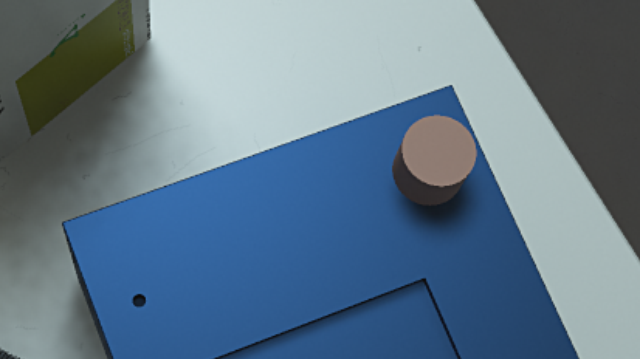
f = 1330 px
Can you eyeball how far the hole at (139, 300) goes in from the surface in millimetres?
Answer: 6 millimeters
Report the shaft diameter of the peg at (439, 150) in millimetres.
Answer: 24 millimeters
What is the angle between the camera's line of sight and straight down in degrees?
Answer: 19°
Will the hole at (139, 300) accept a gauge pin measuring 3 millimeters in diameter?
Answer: Yes
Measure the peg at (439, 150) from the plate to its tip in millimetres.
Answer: 20 millimeters
